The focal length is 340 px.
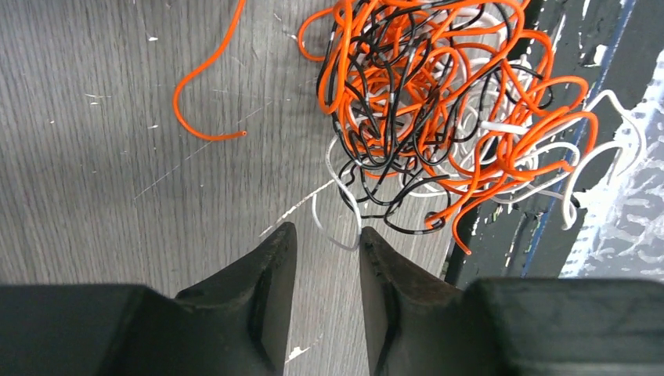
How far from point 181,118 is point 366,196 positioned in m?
0.10

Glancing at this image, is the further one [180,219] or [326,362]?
[326,362]

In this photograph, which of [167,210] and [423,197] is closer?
[167,210]

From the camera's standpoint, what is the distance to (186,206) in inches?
6.36

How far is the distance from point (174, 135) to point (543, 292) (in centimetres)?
14.9

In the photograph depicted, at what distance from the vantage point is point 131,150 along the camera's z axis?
0.473 ft

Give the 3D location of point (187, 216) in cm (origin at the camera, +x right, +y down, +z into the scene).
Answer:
(-7.0, 1.3, 16.4)

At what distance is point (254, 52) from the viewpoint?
0.14 meters

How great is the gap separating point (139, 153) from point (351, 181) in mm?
102

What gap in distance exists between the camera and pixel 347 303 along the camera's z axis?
0.726ft

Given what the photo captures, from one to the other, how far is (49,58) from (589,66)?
271 mm

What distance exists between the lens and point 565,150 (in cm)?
22.5

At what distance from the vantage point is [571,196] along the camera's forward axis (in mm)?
242

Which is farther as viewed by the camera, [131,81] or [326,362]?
[326,362]

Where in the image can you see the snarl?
(438, 102)

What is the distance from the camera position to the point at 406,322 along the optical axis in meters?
0.06

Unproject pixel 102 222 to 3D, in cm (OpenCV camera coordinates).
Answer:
(-10.4, 1.5, 15.3)

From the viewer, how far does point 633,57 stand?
20.7 centimetres
